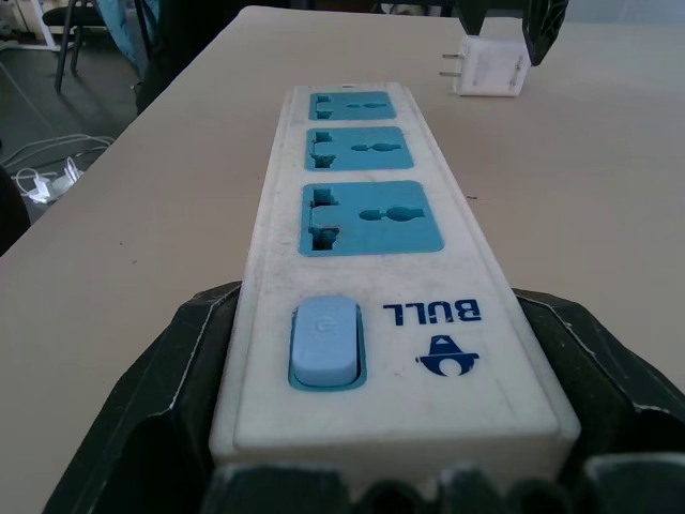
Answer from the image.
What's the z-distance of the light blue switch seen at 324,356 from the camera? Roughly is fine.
7 centimeters.
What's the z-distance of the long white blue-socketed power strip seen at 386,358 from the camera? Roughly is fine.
7 centimeters.
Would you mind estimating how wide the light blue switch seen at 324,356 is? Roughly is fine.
1 centimeter.
